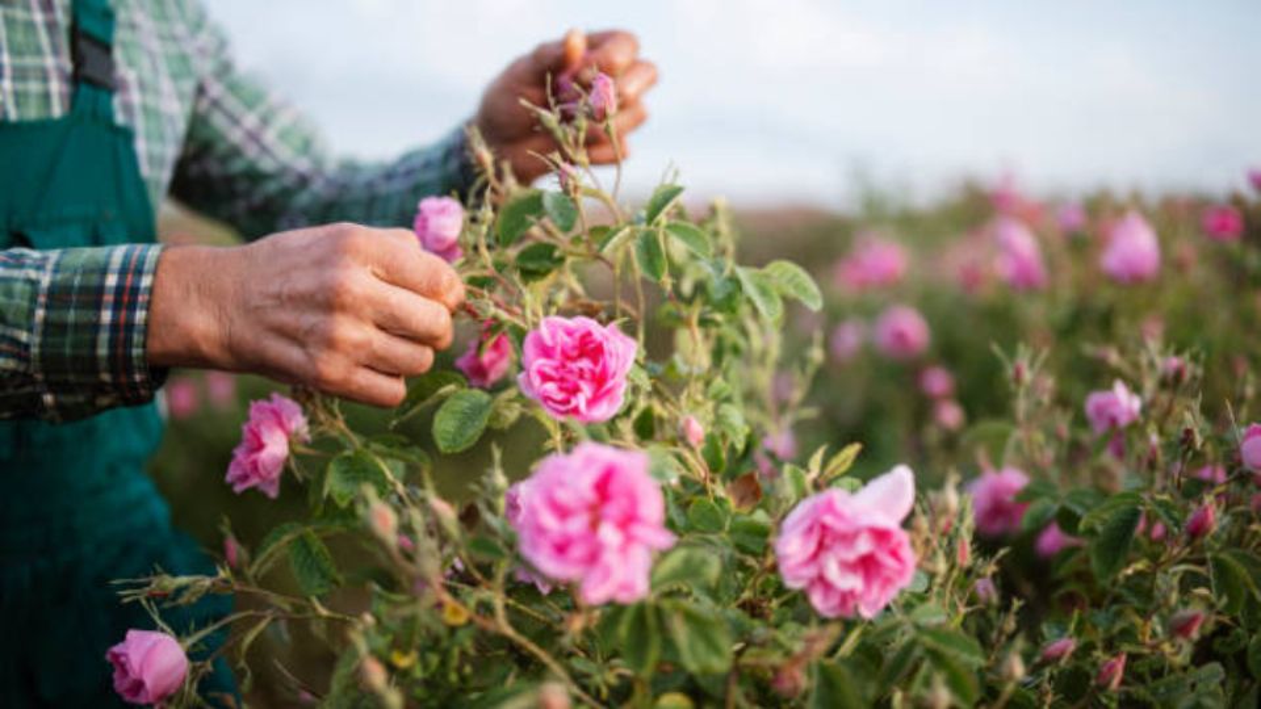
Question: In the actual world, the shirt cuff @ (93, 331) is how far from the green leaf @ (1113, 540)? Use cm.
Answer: around 52.8 centimetres

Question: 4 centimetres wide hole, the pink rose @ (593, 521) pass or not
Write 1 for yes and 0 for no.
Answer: 0

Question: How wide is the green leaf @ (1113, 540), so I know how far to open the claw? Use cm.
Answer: around 2.6 centimetres

